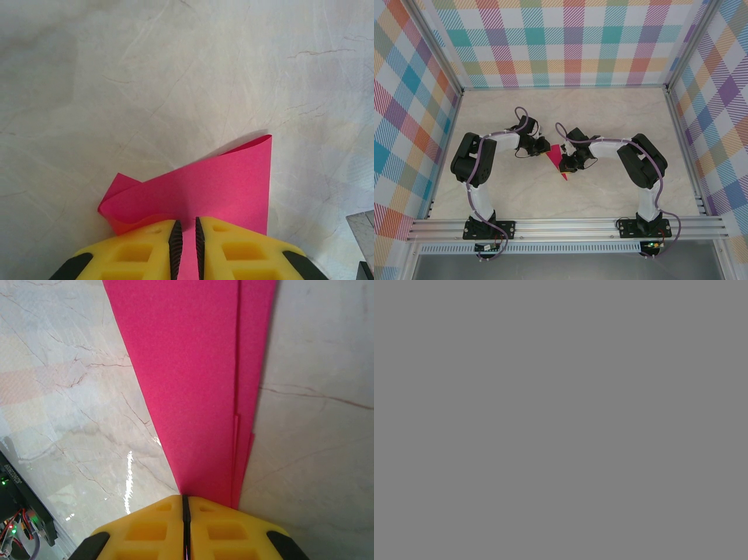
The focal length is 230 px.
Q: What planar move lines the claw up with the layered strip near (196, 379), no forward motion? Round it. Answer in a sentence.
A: To line the gripper up with the layered strip near (196, 379), it should move 0 cm to the right and 5 cm up.
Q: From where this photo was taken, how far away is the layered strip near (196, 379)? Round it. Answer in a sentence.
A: Seen from the camera, the layered strip near (196, 379) lies at a depth of 7 cm.
